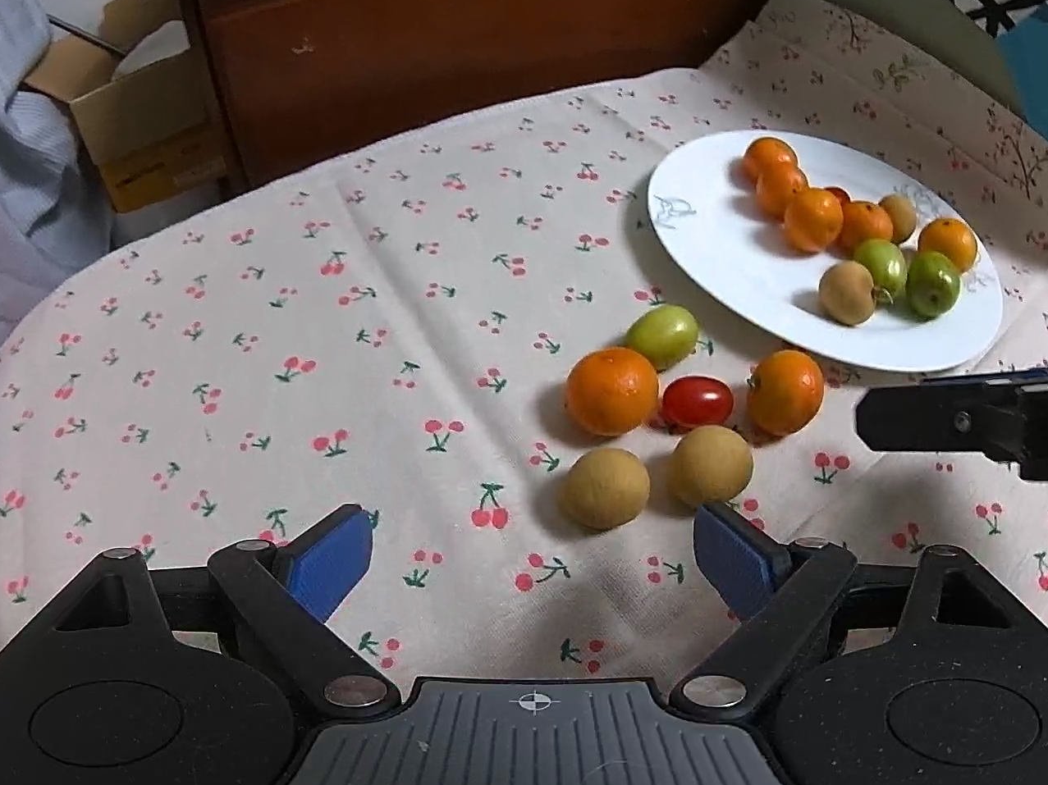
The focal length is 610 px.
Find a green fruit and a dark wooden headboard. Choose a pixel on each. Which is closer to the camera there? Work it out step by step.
Green fruit: at (665, 333), depth ~ 23.7 cm
Dark wooden headboard: at (345, 22), depth ~ 34.5 cm
Comparison: 23.7 < 34.5
Closer to the camera: green fruit
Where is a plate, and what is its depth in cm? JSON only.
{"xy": [710, 225], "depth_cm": 30.0}
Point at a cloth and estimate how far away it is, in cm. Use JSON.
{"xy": [372, 329], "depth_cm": 26.2}
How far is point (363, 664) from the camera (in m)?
0.066
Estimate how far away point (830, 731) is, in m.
0.050
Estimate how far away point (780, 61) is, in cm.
41.5
